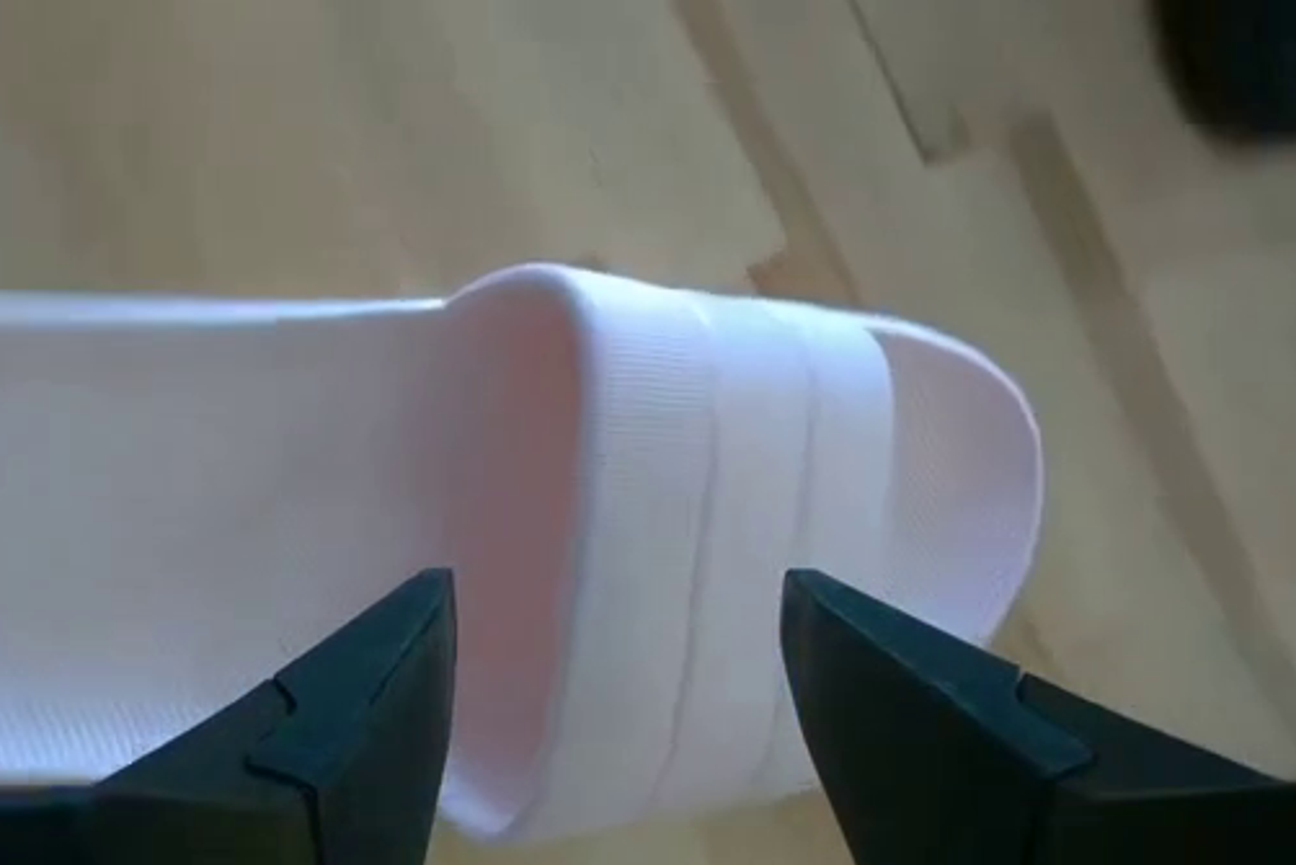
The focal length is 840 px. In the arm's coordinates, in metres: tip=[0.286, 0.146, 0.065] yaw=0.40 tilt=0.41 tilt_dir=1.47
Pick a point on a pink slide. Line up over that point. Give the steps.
Pink slide: pixel (86, 491)
Where the gripper would land: (608, 588)
Error right in the picture ≈ -0.084 m
Error up in the picture ≈ 0.014 m
Picture right, in the arm's axes = (cos(yaw), sin(yaw)) = (cos(0.40), sin(0.40)) = (0.921, 0.389)
Picture up, in the arm's axes = (-sin(yaw), cos(yaw)) = (-0.389, 0.921)
Move = error right * picture right + error up * picture up = -0.084 * (0.921, 0.389) + 0.014 * (-0.389, 0.921) = (-0.083, -0.020) m
Goal = tip + move = (0.286, 0.146) + (-0.083, -0.020) = (0.203, 0.126) m
Distance to move = sqrt((-0.083)^2 + (-0.020)^2) = 0.085 m
Already lined up (within 0.02 m)? 0.085 >= 0.02, so no
